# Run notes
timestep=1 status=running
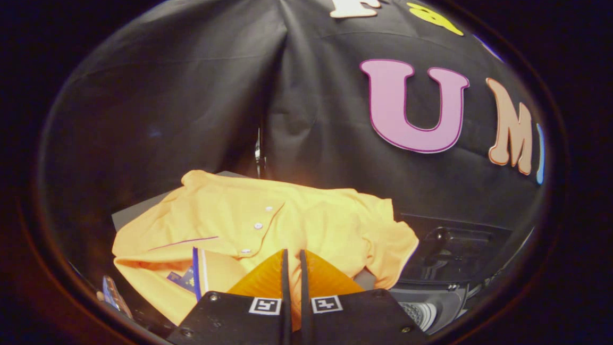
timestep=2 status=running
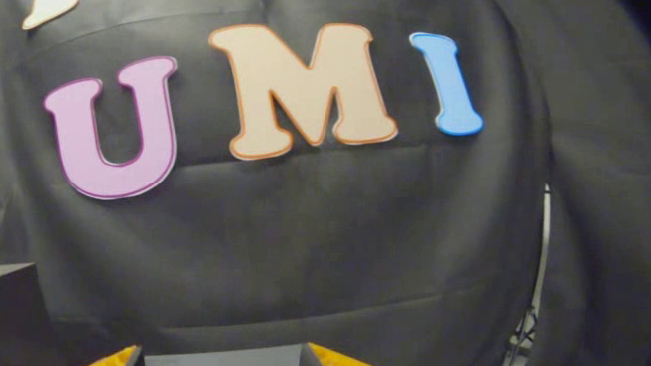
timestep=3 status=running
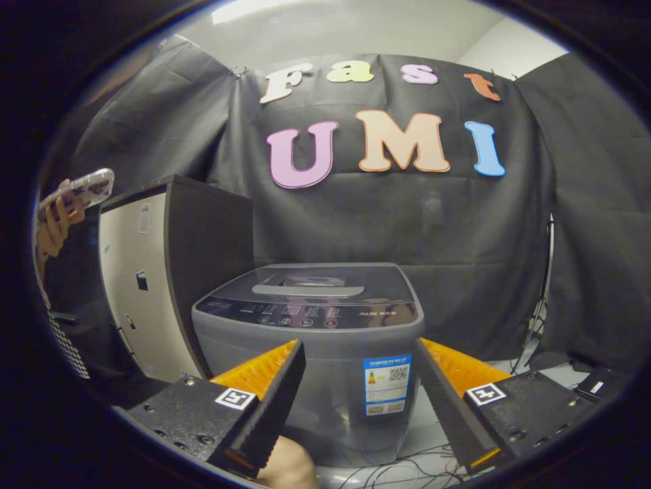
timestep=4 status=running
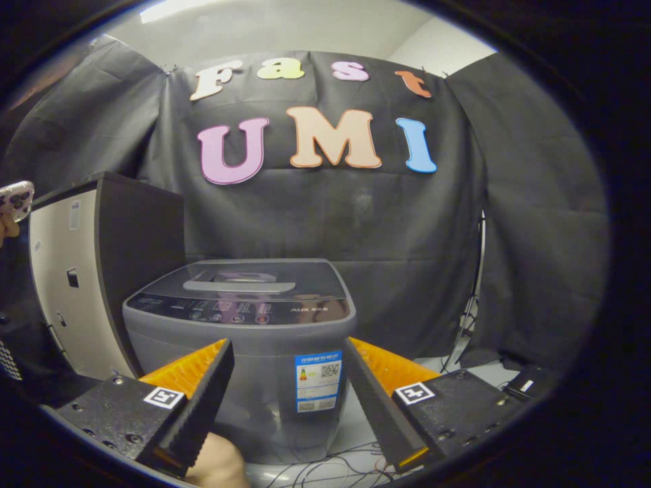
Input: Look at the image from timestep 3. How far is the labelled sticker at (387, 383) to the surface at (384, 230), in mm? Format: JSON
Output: {"answer_mm": 588}
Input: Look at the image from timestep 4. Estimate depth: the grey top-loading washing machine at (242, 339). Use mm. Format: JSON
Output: {"answer_mm": 215}
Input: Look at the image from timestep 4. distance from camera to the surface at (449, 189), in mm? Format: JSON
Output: {"answer_mm": 804}
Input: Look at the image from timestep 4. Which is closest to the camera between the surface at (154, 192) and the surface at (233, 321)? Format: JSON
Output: {"answer": "surface at (233, 321)"}
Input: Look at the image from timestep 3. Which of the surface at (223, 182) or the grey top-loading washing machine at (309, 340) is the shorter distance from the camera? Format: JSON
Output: {"answer": "grey top-loading washing machine at (309, 340)"}
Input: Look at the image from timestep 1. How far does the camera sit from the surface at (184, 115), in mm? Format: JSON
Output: {"answer_mm": 303}
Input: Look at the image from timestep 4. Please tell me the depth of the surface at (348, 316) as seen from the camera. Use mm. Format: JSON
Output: {"answer_mm": 264}
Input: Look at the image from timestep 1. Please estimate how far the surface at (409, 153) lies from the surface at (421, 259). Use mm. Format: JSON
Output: {"answer_mm": 361}
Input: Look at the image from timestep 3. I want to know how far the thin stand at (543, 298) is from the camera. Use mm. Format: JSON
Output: {"answer_mm": 629}
